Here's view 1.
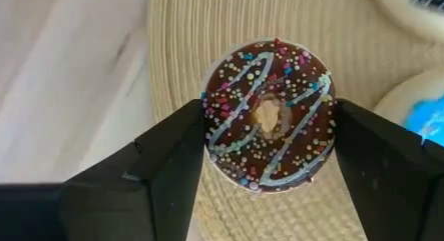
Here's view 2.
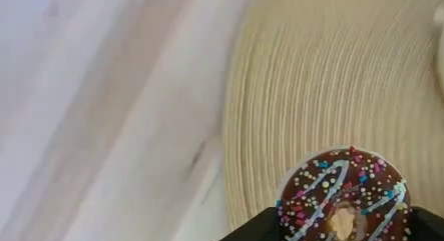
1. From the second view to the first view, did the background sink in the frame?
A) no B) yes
A)
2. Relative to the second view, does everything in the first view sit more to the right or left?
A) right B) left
B)
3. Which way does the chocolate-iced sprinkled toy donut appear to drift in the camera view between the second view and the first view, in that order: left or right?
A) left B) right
A)
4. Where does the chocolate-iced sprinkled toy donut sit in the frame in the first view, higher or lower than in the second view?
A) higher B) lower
A)
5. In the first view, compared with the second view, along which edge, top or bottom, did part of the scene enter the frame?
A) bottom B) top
A)
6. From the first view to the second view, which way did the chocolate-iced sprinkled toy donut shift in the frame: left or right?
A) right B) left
A)
